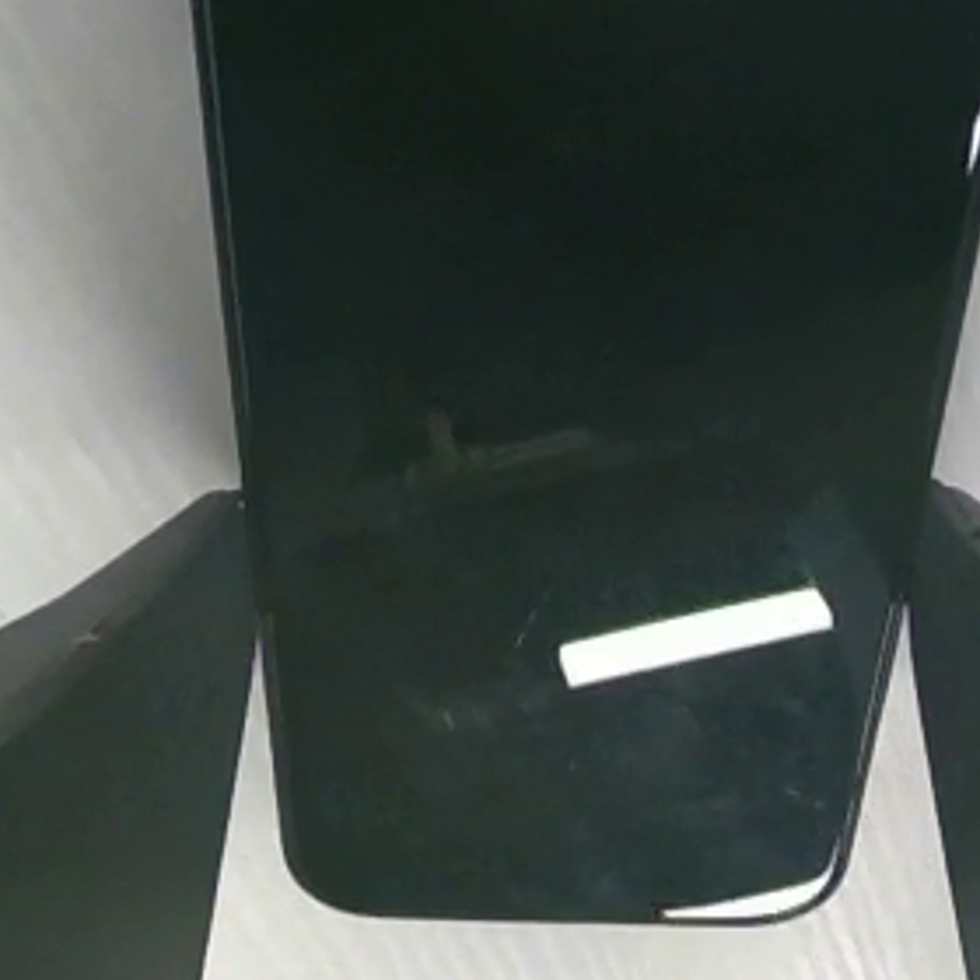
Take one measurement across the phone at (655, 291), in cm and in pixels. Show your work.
Physical size ≈ 7.1 cm
Endpoints: (226, 280), (964, 300)
Size in pixels = √((964 − 226)² + (300 − 280)²) = 738 px
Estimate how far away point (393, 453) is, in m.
0.141
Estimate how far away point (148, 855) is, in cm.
10.8
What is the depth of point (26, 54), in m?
0.131
